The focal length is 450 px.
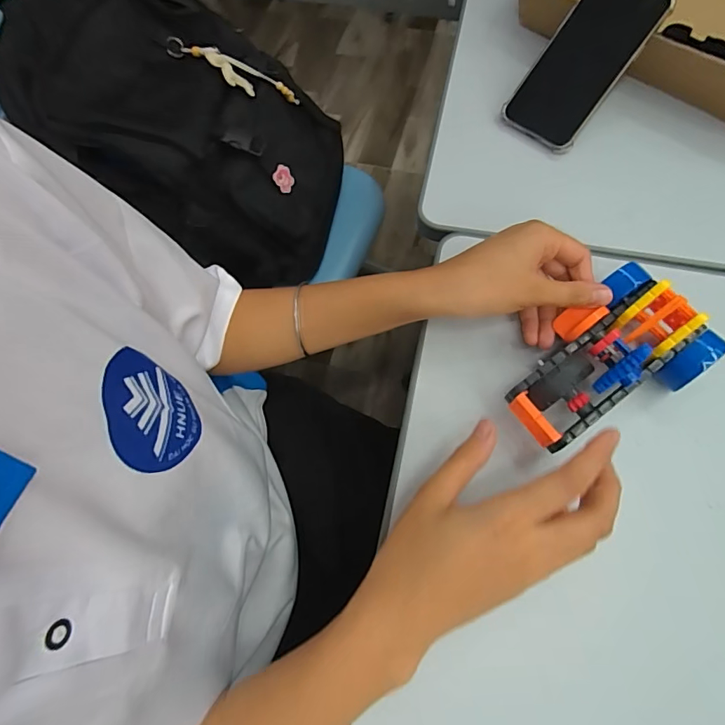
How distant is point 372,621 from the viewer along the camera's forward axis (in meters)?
0.252

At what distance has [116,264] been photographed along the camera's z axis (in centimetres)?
24.7

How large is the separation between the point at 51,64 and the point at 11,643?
62.6 cm

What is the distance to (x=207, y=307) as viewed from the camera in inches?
13.92

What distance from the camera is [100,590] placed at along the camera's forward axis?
8.79 inches

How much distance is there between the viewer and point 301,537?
1.439 ft

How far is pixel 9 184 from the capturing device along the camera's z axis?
19.1 centimetres

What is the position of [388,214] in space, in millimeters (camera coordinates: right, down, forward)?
(73, -398, 1186)

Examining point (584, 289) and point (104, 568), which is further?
point (584, 289)

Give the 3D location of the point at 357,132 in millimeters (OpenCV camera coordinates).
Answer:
(-10, -690, 1312)

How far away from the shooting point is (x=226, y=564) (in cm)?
33.2

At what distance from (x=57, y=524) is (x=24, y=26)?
2.052 ft

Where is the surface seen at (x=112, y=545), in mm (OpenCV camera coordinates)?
(-116, 85, 226)

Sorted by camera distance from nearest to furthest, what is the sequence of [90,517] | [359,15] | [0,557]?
[0,557] < [90,517] < [359,15]

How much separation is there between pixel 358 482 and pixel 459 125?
389mm

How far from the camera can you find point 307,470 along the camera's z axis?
456mm

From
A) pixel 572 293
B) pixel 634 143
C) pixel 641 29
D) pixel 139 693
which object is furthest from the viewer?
pixel 634 143

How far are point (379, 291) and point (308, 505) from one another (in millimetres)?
229

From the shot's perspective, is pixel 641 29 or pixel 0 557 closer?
pixel 0 557

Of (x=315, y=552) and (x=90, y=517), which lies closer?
(x=90, y=517)

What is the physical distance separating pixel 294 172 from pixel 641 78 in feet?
1.424

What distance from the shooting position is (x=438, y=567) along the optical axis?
244 mm

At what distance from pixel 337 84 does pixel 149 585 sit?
160.5 centimetres
